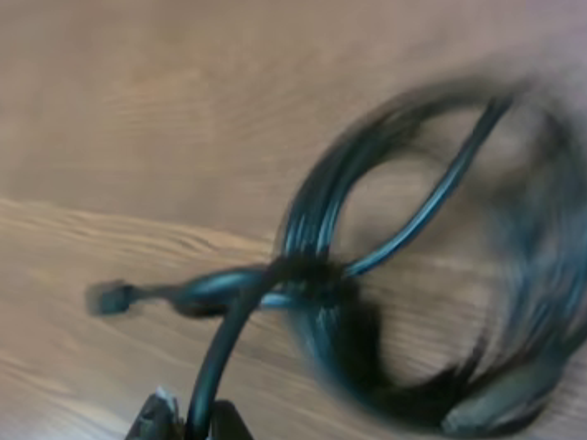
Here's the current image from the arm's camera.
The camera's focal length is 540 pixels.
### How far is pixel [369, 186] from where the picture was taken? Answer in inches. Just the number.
12.5

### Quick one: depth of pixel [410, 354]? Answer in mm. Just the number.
289

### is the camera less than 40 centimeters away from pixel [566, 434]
Yep

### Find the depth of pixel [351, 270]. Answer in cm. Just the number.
31.3

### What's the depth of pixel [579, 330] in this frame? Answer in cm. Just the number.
25.1

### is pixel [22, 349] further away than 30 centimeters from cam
Yep

